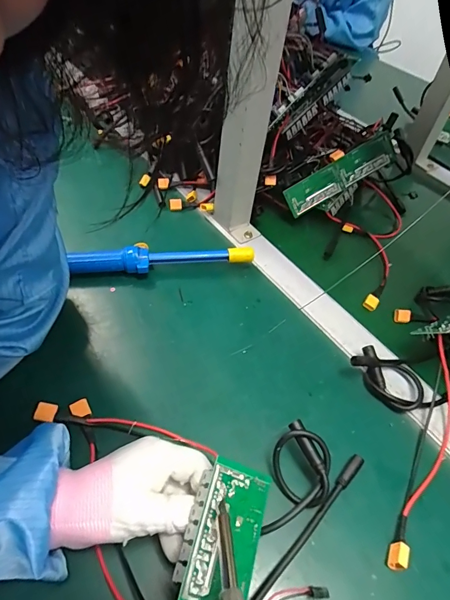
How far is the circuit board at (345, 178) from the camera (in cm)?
57.7
